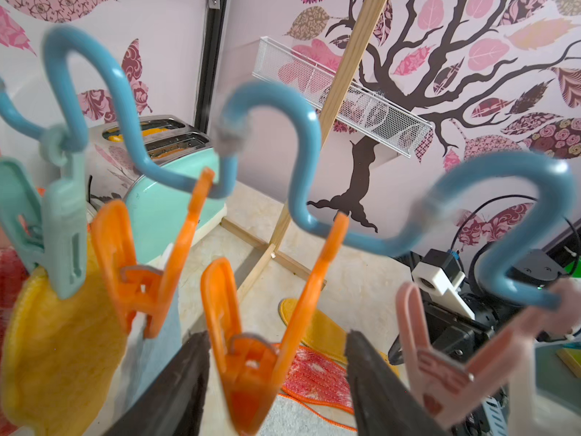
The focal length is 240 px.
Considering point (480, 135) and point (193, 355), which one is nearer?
point (193, 355)

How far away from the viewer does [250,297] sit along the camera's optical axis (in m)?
0.473

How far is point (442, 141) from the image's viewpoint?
2.070 ft

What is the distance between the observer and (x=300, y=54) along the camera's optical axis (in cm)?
60.1

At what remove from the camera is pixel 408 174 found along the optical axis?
69.3 cm

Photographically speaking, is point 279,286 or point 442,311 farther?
point 279,286

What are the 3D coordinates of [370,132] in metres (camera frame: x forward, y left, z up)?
(0.648, -0.207, 0.212)

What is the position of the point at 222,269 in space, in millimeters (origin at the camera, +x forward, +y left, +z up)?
(92, 26, -18)

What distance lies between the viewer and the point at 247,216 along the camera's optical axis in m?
0.656

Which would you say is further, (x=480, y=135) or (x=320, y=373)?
(x=480, y=135)

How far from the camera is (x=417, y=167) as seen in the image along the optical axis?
0.677 m

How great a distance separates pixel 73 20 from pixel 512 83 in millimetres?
821

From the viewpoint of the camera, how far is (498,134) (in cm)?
59.9

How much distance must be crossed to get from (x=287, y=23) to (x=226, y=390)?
705 mm

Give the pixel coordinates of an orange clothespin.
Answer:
(253, 370)

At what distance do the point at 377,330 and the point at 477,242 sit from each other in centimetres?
44.7

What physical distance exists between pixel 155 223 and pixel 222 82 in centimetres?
49.3

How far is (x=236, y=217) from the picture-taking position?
635mm
